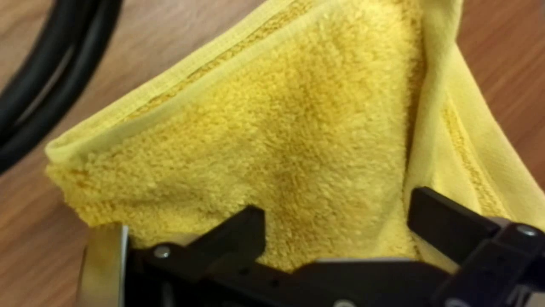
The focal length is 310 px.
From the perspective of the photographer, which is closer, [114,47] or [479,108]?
[114,47]

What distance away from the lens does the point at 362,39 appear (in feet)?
0.446

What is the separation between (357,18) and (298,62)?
0.032 metres

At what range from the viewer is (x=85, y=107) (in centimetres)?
12.6

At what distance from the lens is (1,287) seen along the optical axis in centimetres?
12.6

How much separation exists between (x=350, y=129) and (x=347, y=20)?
0.048 meters

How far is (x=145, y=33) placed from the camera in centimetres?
12.8

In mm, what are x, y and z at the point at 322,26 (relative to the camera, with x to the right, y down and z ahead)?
(21, -56, 137)

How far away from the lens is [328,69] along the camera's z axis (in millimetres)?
136

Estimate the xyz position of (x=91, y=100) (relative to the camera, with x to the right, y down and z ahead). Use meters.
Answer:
(-0.074, -0.022, 0.126)

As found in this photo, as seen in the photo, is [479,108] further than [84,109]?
Yes

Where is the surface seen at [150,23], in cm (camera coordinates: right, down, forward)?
(-5.1, -5.4, 12.8)

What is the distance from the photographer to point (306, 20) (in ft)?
0.447

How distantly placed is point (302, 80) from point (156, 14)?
0.066m

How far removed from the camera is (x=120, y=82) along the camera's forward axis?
12.7 cm

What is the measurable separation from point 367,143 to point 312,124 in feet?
0.085

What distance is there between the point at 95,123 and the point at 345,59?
0.342 feet

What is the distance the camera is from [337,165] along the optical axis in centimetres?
13.7

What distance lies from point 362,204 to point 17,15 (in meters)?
0.155

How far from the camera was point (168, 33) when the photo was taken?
130mm
